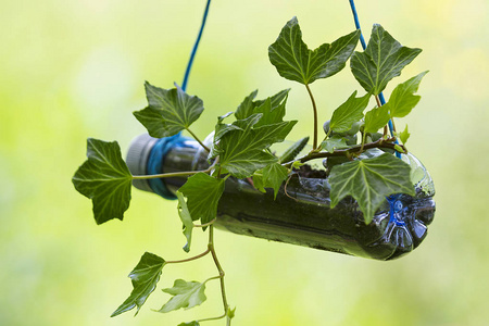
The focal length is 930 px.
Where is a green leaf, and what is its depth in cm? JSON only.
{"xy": [308, 59], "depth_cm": 61.8}
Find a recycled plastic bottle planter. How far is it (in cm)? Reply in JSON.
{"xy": [295, 204], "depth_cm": 67.4}
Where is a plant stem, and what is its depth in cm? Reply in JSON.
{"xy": [348, 151], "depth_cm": 60.2}
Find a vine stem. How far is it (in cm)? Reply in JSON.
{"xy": [315, 116], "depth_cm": 61.5}
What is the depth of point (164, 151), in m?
0.832
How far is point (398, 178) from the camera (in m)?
0.542
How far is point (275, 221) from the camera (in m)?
0.688
